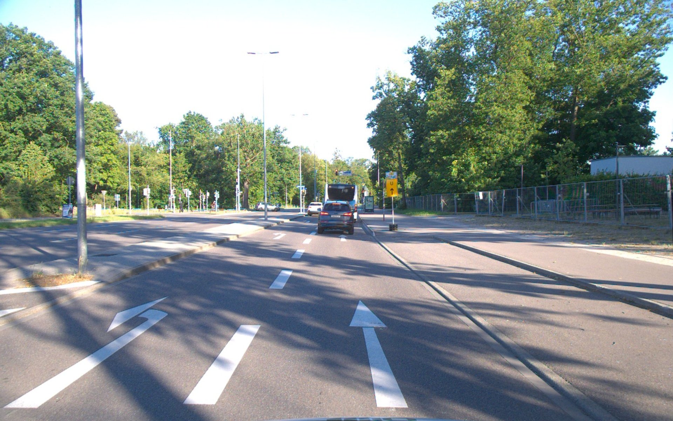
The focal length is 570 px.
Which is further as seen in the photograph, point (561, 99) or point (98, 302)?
point (561, 99)

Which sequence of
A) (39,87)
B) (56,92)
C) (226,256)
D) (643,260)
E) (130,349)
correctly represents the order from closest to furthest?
1. (130,349)
2. (643,260)
3. (226,256)
4. (39,87)
5. (56,92)

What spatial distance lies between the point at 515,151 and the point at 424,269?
46776mm

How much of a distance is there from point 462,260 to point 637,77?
2168 inches

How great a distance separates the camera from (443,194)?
5991 centimetres

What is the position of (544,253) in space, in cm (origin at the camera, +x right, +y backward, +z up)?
(541, -1515, -117)

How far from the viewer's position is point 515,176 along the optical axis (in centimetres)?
5653

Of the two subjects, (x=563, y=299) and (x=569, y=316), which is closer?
(x=569, y=316)

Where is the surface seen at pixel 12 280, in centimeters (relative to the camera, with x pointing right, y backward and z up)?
(-625, -1074, -133)

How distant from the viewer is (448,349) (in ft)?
20.6

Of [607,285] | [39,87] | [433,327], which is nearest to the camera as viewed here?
[433,327]

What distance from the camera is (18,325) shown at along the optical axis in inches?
282

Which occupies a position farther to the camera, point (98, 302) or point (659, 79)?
point (659, 79)

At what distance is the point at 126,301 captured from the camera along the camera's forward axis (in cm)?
887

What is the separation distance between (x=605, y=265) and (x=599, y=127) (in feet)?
170

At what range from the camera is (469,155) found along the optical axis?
57476mm

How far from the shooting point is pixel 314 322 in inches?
297

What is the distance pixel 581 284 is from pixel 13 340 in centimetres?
884

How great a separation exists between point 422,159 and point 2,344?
217 feet

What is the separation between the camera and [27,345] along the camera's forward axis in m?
6.14

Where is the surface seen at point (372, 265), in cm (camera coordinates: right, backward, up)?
(80, -1501, -147)

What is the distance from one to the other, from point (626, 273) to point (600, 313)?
3.55m

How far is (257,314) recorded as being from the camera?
8063 mm
